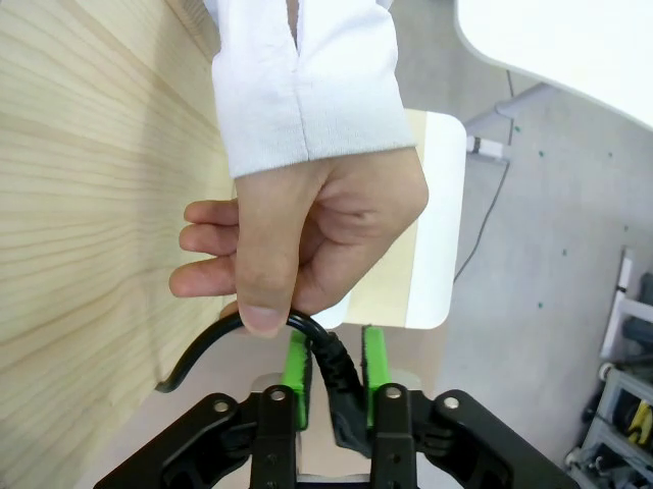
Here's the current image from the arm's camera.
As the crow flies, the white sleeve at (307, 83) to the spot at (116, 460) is 0.529 m.
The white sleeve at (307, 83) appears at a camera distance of 0.109 m.
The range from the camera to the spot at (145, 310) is 0.158 m.
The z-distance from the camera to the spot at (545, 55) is 0.378 m.
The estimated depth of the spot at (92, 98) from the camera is 0.092 m.
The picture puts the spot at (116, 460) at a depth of 0.395 m.
